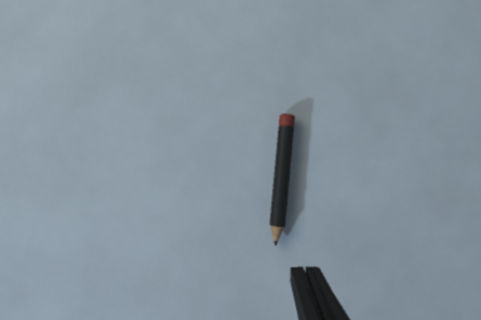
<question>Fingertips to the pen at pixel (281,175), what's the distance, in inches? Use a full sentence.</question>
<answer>The distance from the fingertips to the pen at pixel (281,175) is 4.3 inches.</answer>
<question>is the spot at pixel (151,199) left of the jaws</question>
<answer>Yes.</answer>
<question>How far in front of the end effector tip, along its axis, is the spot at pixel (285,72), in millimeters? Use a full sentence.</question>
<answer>The axial distance from the jaws to the spot at pixel (285,72) is 141 millimeters.</answer>
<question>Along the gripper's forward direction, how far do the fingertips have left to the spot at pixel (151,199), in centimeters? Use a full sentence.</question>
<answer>For the fingertips to be even with the spot at pixel (151,199), the arm must advance 12.2 centimeters.</answer>
